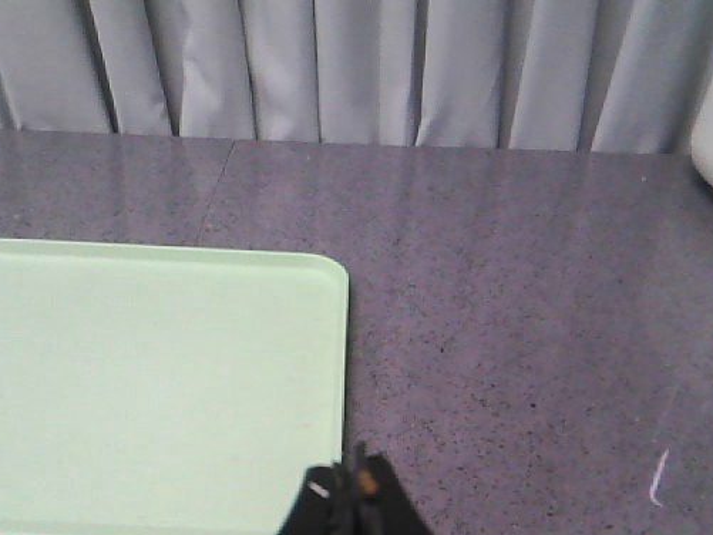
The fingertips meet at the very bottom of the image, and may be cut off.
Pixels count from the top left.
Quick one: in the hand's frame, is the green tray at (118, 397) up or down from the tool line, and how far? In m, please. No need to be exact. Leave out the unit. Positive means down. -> 0.11
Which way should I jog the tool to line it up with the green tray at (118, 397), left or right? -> left
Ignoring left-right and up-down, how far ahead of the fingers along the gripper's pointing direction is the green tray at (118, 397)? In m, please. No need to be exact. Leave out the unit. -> 0.27
